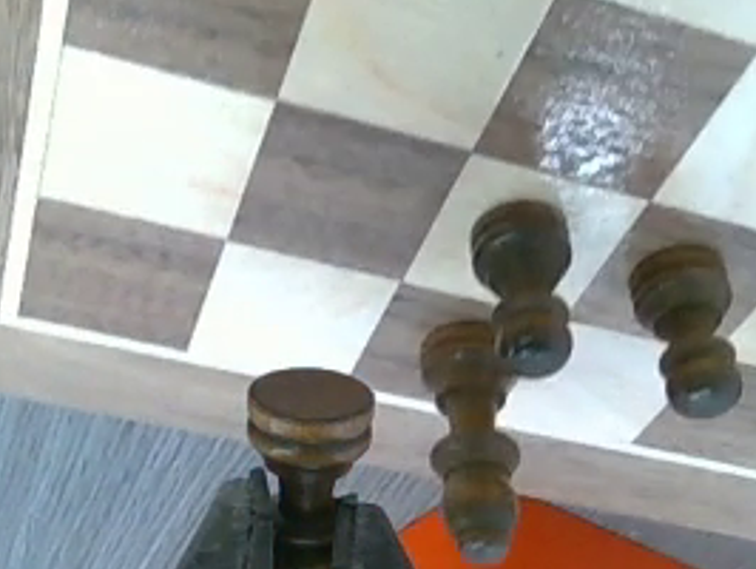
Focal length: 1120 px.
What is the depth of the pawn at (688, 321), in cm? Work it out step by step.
True span ≈ 2.9 cm
Edge pixels: (670, 249), (712, 417)
Span in pixels = √((712 - 670)² + (417 - 249)²) = 173 px
Depth = focal length × true span / span in pixels = 1120 × 2.9 / 173 = 18.8 cm
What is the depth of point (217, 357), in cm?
20.5
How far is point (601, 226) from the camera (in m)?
0.18
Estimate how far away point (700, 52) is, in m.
0.15
